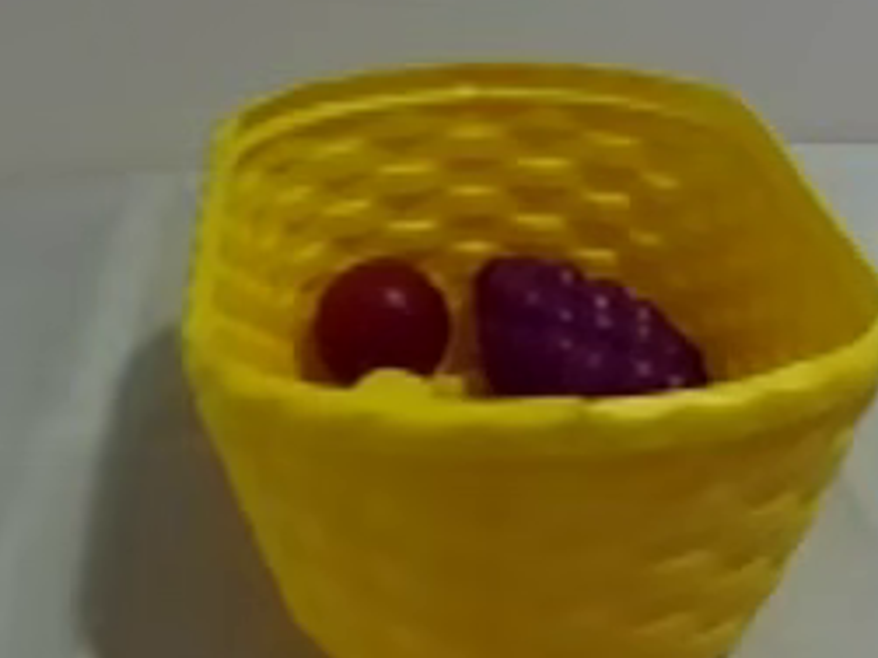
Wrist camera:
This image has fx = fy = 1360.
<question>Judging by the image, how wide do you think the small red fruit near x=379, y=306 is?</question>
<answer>Approx. 0.047 metres</answer>
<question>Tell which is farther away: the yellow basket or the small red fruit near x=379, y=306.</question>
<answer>The small red fruit</answer>
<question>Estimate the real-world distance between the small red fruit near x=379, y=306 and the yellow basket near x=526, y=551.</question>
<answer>Approx. 0.186 metres</answer>
